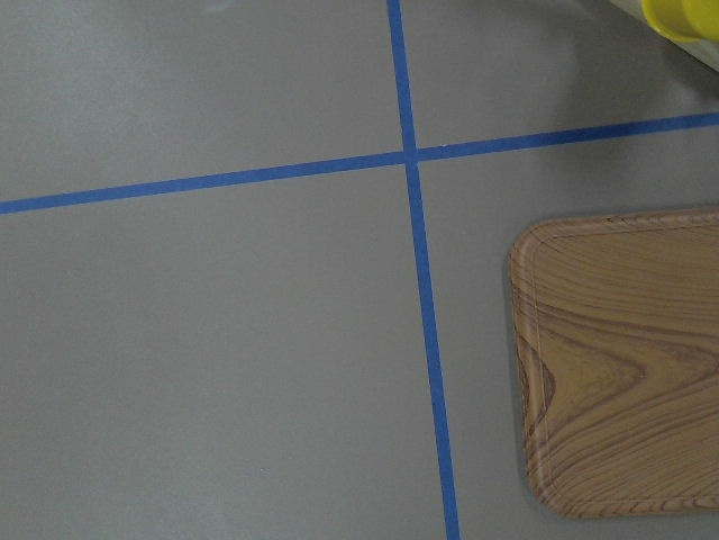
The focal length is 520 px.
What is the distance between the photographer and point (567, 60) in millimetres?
401

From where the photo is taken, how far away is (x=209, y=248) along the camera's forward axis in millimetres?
419

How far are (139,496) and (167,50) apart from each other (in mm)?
363

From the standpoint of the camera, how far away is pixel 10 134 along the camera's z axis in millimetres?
435

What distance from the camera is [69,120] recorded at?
431 mm

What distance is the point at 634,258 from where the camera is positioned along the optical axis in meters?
0.378

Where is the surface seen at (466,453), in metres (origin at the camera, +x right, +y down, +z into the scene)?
(0.082, 0.139, 0.398)

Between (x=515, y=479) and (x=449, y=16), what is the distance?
1.186ft

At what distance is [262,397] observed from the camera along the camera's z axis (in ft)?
1.353

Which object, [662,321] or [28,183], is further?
[28,183]

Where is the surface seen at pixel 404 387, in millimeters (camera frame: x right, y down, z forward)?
(35, 89, 404)

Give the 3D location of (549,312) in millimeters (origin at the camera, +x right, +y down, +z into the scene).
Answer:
(139, 29, 382)

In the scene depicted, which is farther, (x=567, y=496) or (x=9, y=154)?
(x=9, y=154)

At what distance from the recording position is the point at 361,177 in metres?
0.411

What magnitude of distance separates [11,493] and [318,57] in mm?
435

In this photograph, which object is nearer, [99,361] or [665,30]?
[665,30]

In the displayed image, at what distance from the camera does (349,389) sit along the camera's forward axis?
40.7 cm

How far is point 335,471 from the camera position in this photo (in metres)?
0.406

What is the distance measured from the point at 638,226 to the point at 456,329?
0.151m

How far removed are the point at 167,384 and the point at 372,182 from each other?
0.753ft

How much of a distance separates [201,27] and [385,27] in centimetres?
15.0
